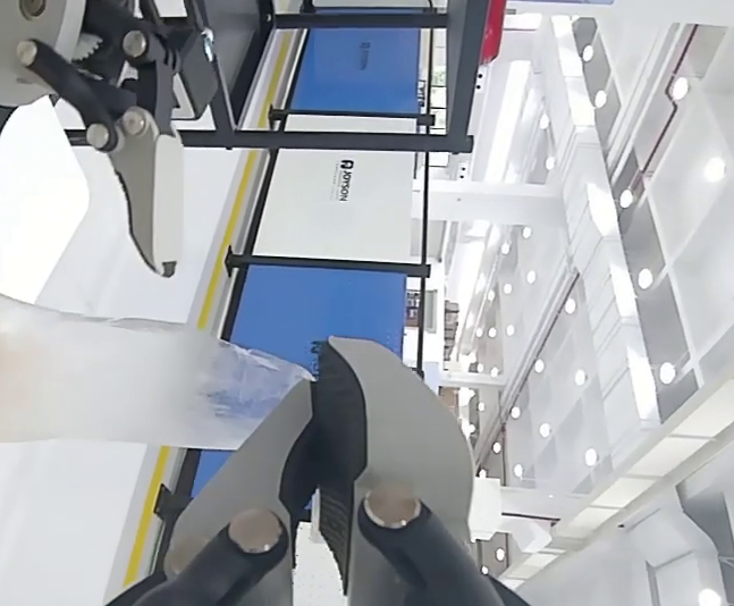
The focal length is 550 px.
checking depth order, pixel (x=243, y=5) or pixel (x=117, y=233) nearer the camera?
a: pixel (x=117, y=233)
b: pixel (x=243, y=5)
b
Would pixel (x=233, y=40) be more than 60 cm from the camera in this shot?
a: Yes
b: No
a
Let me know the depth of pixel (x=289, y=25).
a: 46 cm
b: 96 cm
b
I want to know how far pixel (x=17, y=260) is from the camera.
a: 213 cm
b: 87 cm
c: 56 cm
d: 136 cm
c
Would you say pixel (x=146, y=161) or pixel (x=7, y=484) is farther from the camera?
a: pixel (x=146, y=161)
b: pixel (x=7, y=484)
b
